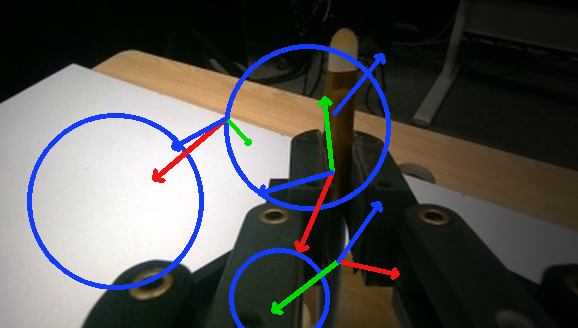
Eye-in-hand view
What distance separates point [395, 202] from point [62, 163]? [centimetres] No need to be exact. 44
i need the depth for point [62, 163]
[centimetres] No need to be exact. 41
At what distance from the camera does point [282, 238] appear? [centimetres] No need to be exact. 7
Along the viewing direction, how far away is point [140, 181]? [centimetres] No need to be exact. 38
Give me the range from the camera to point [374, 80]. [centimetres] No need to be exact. 167
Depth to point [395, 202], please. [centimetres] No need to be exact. 8
